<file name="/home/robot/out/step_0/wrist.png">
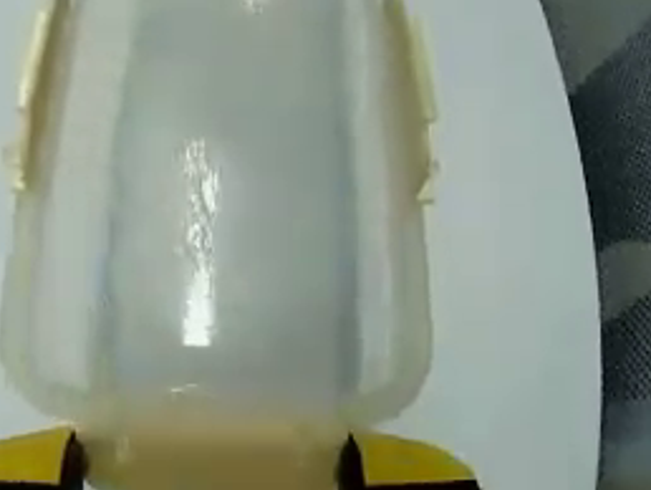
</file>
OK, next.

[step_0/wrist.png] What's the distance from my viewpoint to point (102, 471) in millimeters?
106
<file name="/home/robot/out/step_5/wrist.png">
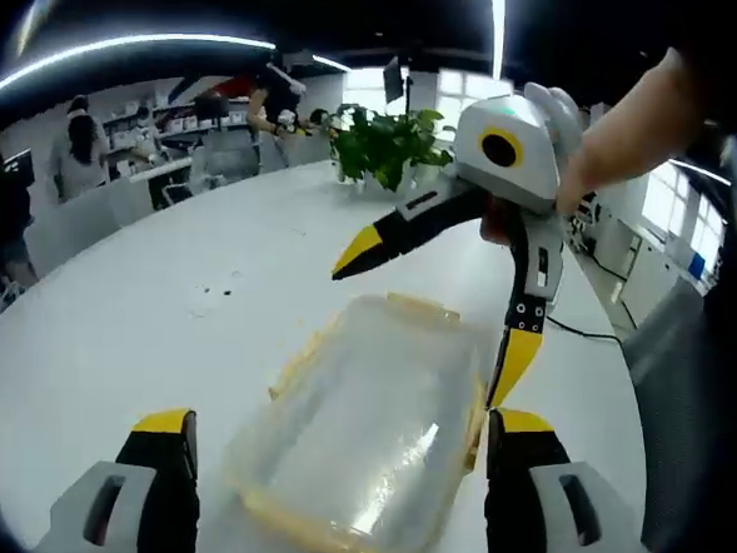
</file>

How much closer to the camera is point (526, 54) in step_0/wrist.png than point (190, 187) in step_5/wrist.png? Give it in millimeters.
1805
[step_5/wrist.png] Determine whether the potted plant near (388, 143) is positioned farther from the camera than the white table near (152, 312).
Yes.
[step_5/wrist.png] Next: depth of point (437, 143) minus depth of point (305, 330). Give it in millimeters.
381
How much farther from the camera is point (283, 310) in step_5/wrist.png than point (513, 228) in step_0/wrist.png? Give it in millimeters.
44
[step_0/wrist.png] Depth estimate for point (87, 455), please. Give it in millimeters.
104
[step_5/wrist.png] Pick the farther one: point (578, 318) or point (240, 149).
point (240, 149)
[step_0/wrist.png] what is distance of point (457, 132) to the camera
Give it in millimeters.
268
